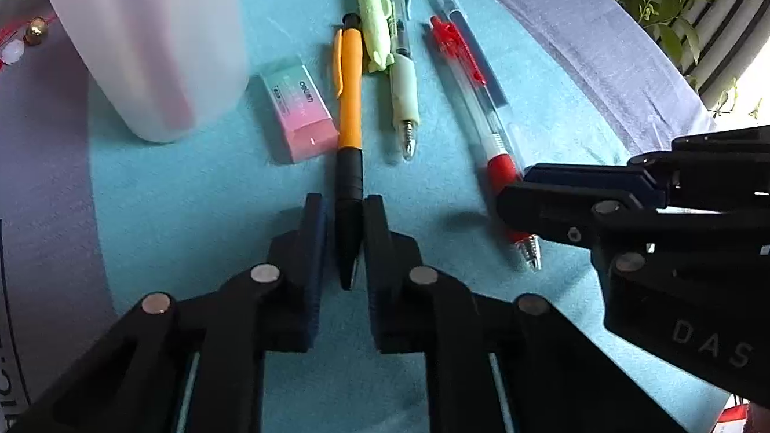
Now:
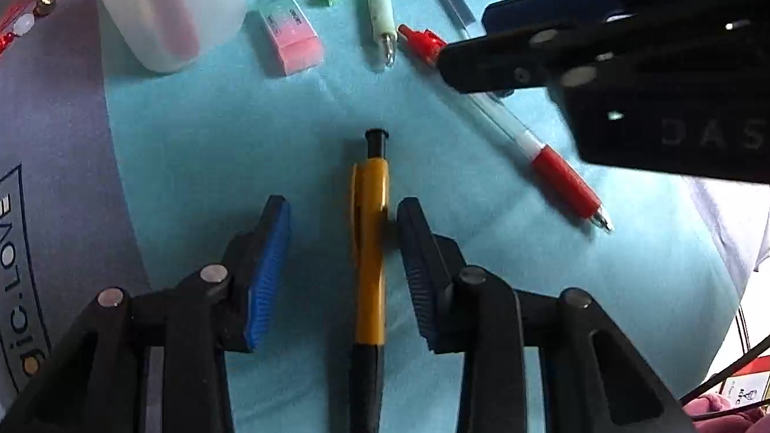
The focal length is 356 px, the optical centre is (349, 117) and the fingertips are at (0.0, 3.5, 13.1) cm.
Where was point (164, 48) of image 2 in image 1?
[154, 117]
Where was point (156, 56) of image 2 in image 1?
[146, 124]
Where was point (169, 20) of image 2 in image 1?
[160, 86]
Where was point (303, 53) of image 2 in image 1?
[313, 140]
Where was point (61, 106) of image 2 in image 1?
[44, 162]
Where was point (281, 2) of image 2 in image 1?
[290, 71]
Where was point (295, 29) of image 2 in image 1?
[305, 109]
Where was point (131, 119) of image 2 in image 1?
[117, 194]
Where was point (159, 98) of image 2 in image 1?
[148, 173]
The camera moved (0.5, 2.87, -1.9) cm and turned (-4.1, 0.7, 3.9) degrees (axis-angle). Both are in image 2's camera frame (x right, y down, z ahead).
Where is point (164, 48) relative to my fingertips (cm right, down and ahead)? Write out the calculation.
In image 1: (154, 117)
Lens distortion: too large to triangulate
Estimated depth ≈ 14.5 cm
Right of the camera ≈ -8.5 cm
Down from the camera ≈ -3.1 cm
Offset = (right, down, depth) - fingertips = (-8.5, -3.1, 14.5) - (0.0, 3.5, 13.1) = (-8.5, -6.6, 1.4) cm
Between the fingers? no
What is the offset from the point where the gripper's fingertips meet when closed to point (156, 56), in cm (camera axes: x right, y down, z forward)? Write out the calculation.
In image 1: (146, 124)
Lens distortion: too large to triangulate
Estimated depth ≈ 14.7 cm
Right of the camera ≈ -9.0 cm
Down from the camera ≈ -2.9 cm
Offset = (right, down, depth) - fingertips = (-9.0, -2.9, 14.7) - (0.0, 3.5, 13.1) = (-9.0, -6.4, 1.6) cm
Between the fingers? no
